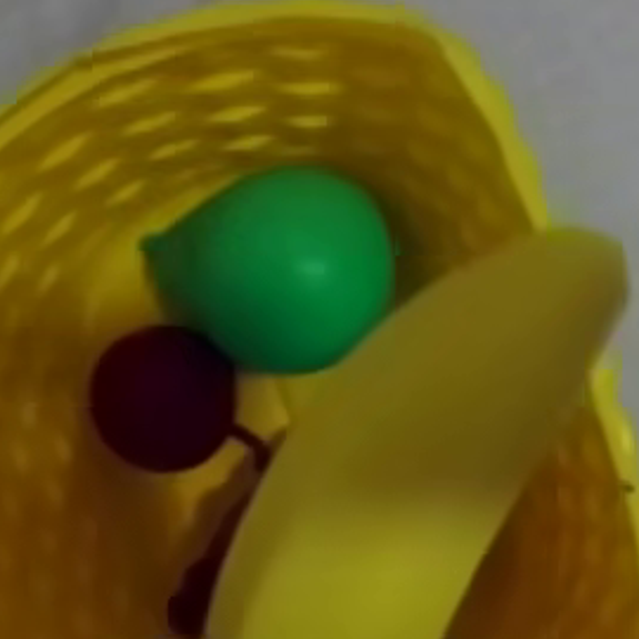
Prompt: If a cursor that belongs on the small dark-red fruit at (159, 394) sat on the green toy pear instead, which way would it be off, left or right? Return JSON.
Response: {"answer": "right"}

Prompt: Sweeping the green toy pear farther from the small dark-red fruit at (159, 394): fingers go on which side of the green toy pear, left or right, in the camera view? Return JSON.
Response: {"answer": "left"}

Prompt: To crop the small dark-red fruit at (159, 394) out of the photo while keeping the green toy pear, which edge should you trim from: bottom or top? Return JSON.
Response: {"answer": "bottom"}

